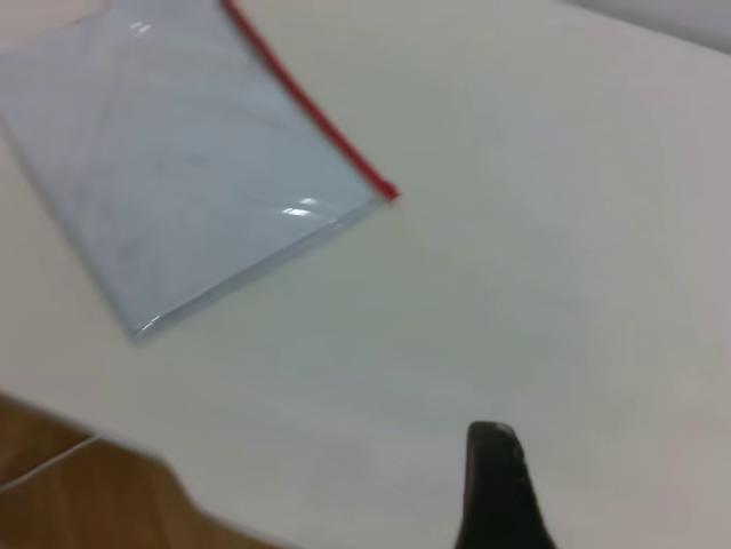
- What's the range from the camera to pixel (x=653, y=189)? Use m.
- 0.615 m
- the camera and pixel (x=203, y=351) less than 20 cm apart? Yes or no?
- No
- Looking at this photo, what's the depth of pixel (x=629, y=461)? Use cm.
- 48.7 cm
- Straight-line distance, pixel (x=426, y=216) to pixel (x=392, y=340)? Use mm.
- 119 mm
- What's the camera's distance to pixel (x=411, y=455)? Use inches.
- 18.6 in
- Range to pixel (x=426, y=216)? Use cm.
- 57.5 cm
